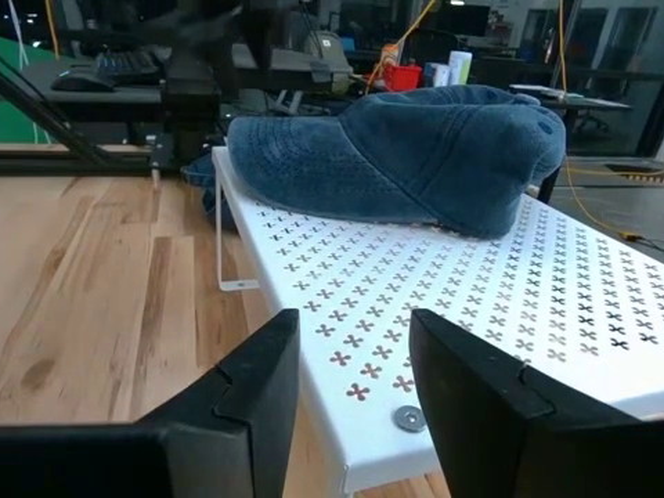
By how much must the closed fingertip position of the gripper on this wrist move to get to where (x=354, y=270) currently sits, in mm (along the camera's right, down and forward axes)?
(3, -10, 88)

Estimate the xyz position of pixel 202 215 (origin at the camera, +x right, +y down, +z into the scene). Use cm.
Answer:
(-17.1, -4.5, 59.0)

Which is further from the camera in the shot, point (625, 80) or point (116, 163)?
point (625, 80)

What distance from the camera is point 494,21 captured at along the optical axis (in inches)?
138.32

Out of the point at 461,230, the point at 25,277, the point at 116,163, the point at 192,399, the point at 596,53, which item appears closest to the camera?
the point at 192,399

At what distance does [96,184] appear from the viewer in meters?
0.65

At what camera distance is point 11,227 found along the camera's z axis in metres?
0.51

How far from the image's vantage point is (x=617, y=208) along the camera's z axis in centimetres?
338.1

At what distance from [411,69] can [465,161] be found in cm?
226.9

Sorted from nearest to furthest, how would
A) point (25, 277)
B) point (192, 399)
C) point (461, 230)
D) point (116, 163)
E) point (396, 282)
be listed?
point (192, 399), point (396, 282), point (461, 230), point (25, 277), point (116, 163)

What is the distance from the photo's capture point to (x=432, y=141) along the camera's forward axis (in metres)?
0.25

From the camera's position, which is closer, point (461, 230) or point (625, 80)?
point (461, 230)

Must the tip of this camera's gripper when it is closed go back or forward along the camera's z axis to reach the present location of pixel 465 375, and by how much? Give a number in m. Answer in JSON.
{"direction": "back", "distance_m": 0.034}

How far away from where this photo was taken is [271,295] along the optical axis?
17.8 centimetres

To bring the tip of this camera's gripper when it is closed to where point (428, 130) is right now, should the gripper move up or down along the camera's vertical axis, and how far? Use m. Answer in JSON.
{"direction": "up", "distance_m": 0.085}

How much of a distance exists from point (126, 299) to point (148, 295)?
0.064ft

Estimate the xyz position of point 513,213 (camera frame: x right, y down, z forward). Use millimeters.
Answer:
(101, -20, 254)

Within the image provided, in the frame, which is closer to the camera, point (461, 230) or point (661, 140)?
point (461, 230)

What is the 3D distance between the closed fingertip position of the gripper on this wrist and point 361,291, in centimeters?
7.3

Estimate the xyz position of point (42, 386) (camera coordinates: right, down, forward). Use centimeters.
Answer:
(-20.1, 9.5, 30.1)

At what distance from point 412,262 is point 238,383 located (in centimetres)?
15.3

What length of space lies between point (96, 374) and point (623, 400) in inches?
12.50

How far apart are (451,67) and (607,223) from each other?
1.65 meters

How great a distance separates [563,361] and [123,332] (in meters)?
0.33

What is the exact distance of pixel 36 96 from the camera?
25.41 inches

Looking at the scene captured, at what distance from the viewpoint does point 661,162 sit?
4.51 m

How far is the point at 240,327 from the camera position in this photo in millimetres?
384
